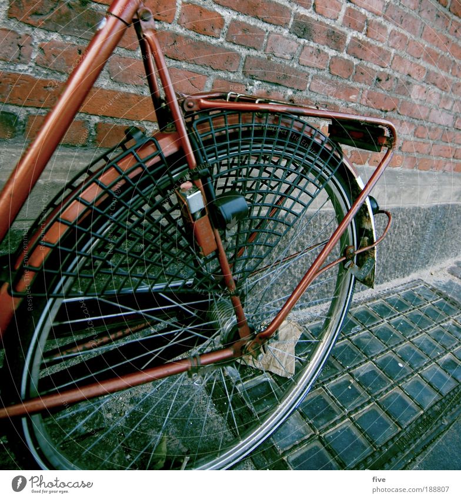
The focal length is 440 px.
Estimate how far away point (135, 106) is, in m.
1.030
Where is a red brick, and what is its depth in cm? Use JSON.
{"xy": [198, 52], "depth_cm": 105.1}
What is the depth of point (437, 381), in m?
1.335
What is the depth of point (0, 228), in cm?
68.3
